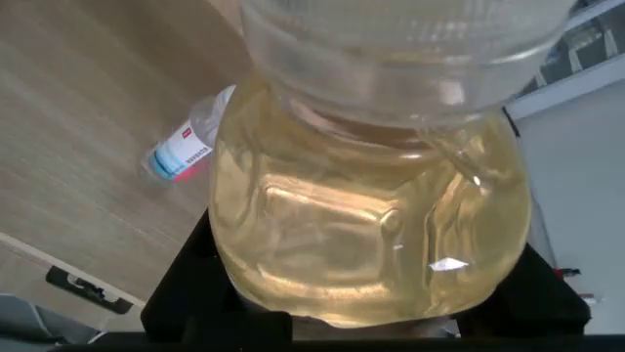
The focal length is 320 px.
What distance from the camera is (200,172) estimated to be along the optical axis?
1.424 feet

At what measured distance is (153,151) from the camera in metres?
0.39
